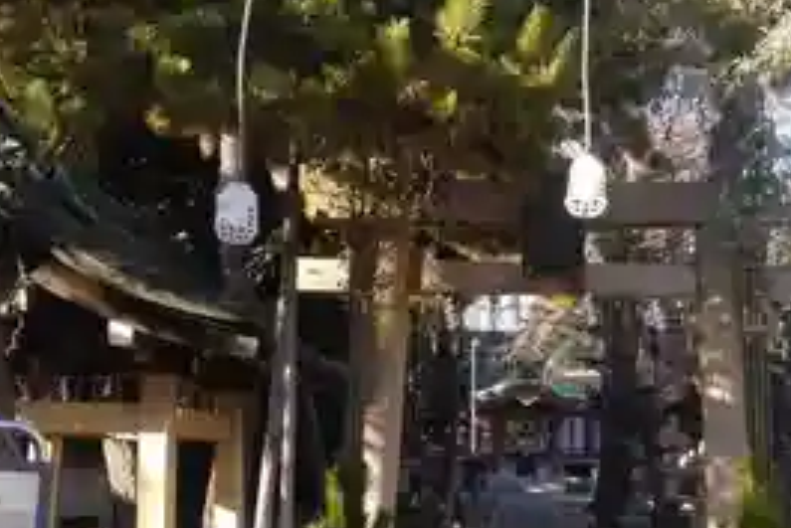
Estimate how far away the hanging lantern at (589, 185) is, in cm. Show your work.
Endpoints: (588, 152), (580, 219)
Actual span: about 38.0 cm
Span in pixels = sqrt((588 - 580)^2 + (219 - 152)^2) = 67 px
Focal length: about 1450 px
Depth = focal length * actual span / span in pixels = 1450 * 38.0 / 67 = 822.4 cm
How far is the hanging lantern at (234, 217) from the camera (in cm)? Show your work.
Endpoints: (236, 179), (236, 246)
Actual span: about 36.5 cm
Span in pixels = 246 - 179 = 67 px
Depth = focal length * actual span / span in pixels = 1450 * 36.5 / 67 = 789.9 cm
